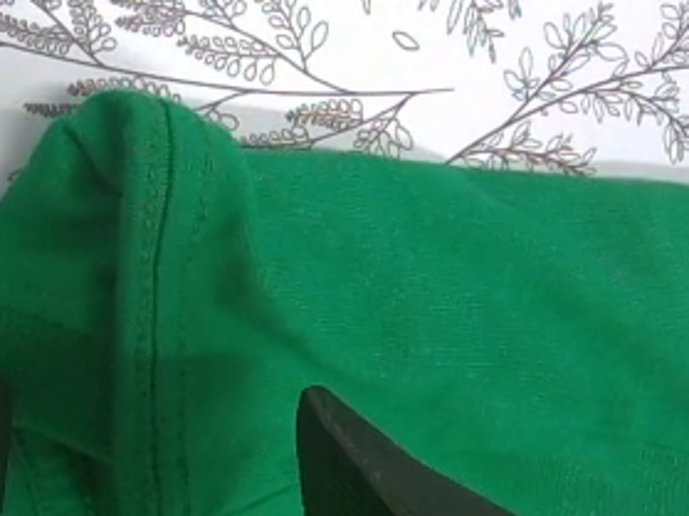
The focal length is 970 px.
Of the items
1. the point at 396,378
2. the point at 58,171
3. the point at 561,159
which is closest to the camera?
the point at 58,171

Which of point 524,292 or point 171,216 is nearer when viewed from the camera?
point 171,216

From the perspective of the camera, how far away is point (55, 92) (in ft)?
0.50

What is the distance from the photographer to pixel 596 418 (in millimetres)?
210

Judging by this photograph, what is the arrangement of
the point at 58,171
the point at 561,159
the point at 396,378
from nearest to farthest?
the point at 58,171
the point at 396,378
the point at 561,159

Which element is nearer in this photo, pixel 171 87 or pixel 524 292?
pixel 171 87

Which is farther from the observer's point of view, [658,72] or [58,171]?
[658,72]

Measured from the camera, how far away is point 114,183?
150 mm

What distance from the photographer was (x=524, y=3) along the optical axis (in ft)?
0.63

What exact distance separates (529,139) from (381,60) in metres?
0.04

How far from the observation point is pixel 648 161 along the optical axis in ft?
0.70

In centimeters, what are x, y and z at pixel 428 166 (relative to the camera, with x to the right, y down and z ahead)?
(1.4, -1.6, 18.2)

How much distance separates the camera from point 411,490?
10.1 cm

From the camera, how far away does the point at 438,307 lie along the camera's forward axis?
181 millimetres

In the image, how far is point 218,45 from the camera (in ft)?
0.54

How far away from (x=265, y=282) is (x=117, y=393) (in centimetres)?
3.0

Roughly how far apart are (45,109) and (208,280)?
0.04m

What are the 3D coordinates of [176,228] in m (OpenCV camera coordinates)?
(-0.026, -0.005, 0.150)

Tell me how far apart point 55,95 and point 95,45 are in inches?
0.41

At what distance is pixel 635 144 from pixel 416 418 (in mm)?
73

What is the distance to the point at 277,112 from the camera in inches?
6.77

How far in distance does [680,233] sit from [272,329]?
0.303 ft

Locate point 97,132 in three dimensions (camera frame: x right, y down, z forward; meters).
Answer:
(-0.038, -0.020, 0.148)
